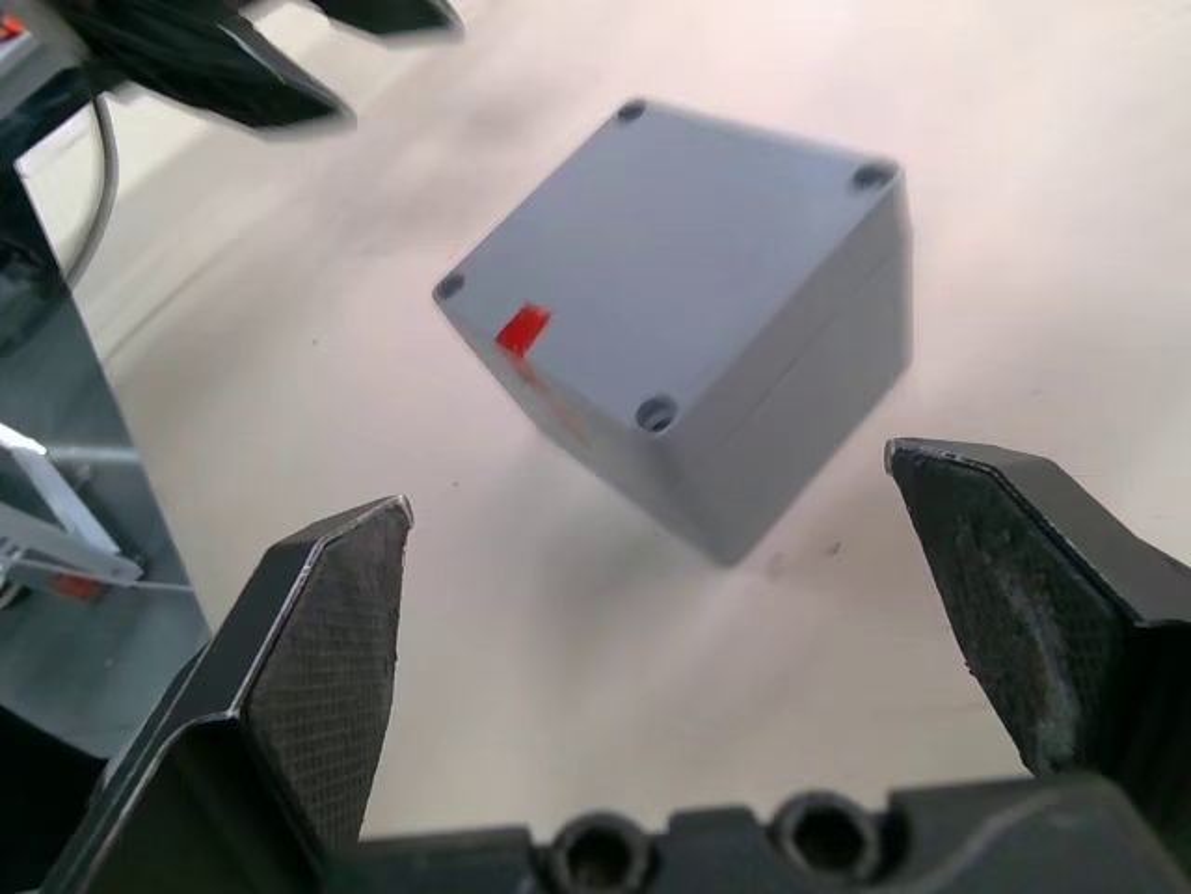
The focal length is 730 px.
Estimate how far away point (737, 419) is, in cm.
13.5
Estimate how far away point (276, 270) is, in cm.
30.6
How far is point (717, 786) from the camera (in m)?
0.140
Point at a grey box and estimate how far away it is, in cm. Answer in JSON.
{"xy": [717, 269], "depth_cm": 13.9}
